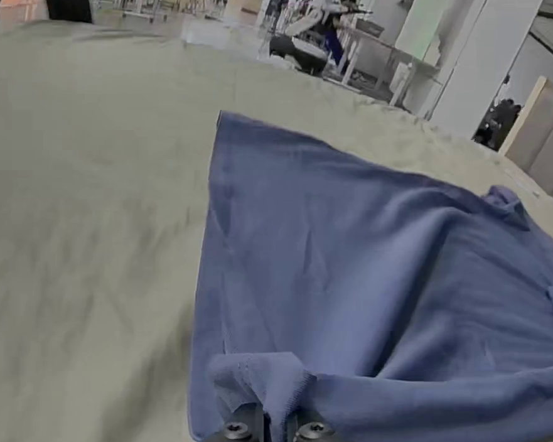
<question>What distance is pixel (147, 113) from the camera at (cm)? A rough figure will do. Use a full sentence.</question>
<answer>The z-distance from the camera to pixel (147, 113) is 40 cm.</answer>
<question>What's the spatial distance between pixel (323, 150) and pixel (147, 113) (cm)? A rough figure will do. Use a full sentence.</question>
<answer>Measured point to point, pixel (323, 150) and pixel (147, 113) are 22 cm apart.</answer>
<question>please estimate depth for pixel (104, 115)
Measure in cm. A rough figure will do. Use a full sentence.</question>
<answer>In camera coordinates, pixel (104, 115) has a depth of 36 cm.</answer>
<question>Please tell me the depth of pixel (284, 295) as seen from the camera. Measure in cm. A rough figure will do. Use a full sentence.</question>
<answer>Relative to the camera, pixel (284, 295) sits at a depth of 22 cm.</answer>
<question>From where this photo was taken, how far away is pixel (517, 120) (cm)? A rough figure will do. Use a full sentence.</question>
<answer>In camera coordinates, pixel (517, 120) has a depth of 120 cm.</answer>
